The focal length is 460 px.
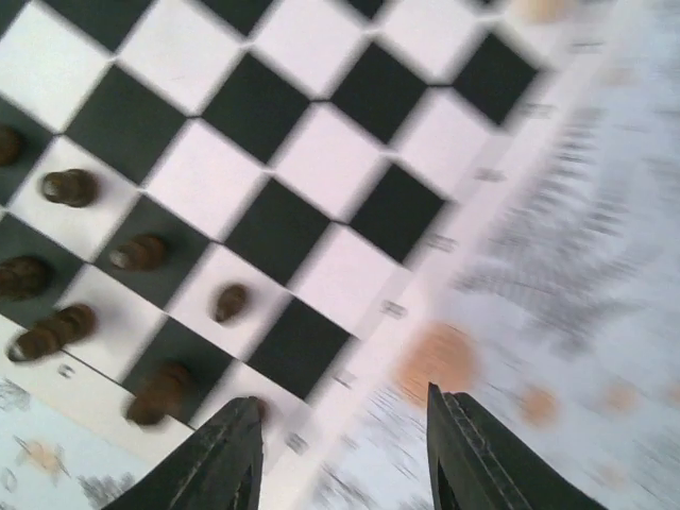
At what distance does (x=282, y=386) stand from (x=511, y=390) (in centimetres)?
10.8

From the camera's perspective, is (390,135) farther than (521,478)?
Yes

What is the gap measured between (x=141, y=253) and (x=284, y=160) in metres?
0.07

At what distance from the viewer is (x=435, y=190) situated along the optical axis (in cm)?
20.1

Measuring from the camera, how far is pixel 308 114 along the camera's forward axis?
0.19 metres

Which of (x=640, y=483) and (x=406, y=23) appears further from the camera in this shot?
(x=640, y=483)

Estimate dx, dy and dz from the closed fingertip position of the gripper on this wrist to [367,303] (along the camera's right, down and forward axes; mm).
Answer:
(9, -13, 107)

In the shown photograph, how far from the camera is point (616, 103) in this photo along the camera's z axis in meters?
0.21

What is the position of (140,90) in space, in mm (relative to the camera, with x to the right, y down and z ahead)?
(-80, -66, 184)

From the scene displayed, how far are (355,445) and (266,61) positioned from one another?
173 millimetres

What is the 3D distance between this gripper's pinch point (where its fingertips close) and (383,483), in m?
0.14

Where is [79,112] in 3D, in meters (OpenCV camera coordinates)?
(-0.104, -0.057, 0.182)

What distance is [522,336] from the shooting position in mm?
213

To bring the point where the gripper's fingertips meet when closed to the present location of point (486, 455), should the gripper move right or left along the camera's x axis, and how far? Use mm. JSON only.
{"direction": "right", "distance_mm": 19}

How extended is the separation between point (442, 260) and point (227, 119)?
110 millimetres

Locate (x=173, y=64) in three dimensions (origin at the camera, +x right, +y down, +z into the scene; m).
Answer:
(-0.067, -0.077, 0.184)

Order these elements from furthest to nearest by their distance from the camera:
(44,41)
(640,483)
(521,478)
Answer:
(640,483), (44,41), (521,478)

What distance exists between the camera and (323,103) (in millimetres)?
192

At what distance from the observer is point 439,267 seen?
0.671 ft

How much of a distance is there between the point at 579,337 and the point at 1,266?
24.9 cm

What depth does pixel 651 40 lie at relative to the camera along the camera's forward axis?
207 mm

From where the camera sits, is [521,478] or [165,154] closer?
[521,478]

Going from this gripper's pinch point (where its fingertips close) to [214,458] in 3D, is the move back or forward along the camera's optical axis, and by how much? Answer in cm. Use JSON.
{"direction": "back", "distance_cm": 2.7}

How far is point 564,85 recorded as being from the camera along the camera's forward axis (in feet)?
0.67

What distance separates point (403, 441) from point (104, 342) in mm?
139

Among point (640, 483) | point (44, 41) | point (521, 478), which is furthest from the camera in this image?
point (640, 483)

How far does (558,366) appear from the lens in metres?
0.22
